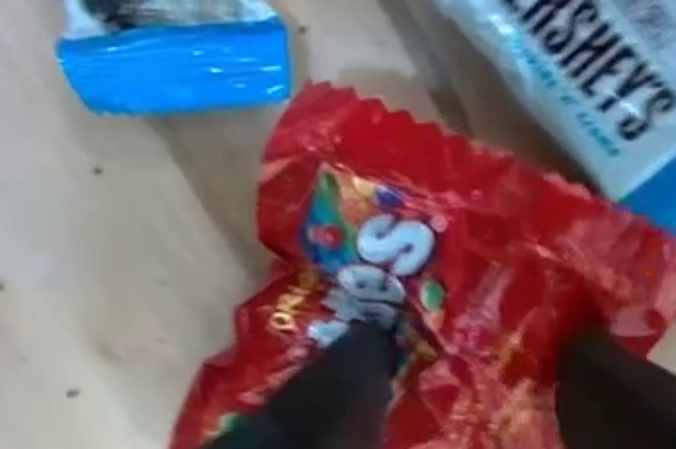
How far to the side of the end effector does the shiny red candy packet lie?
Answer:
left: 0.4 in
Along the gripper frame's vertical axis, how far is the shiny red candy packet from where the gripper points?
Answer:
up: 0.9 in
